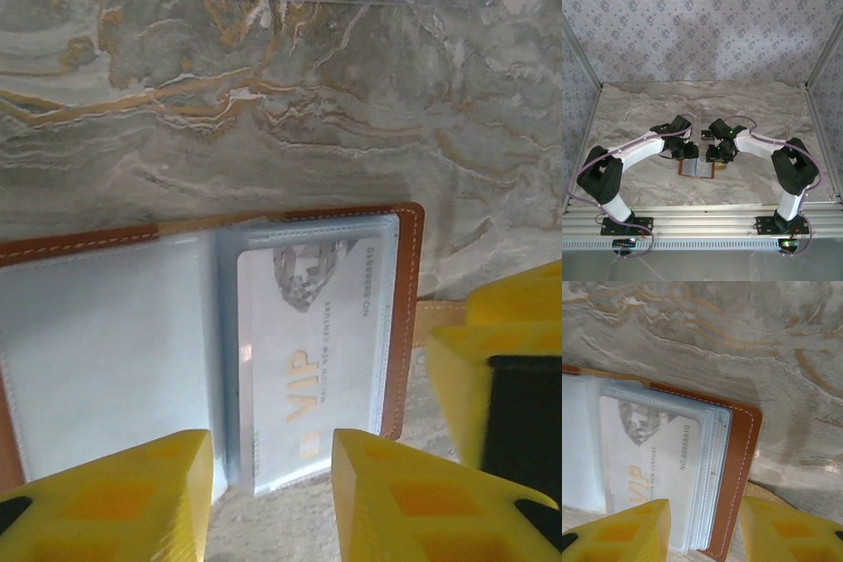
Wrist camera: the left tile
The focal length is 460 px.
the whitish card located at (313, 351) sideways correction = Right 1.4 cm.
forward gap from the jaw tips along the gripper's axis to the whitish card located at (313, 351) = 6.5 cm.
